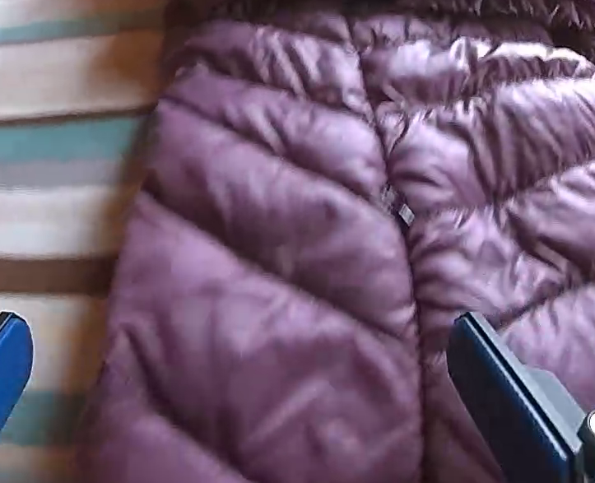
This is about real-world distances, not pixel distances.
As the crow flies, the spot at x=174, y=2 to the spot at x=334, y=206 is 0.168 m.
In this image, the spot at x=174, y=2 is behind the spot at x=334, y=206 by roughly 0.088 m.
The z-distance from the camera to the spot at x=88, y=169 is 0.197 m.
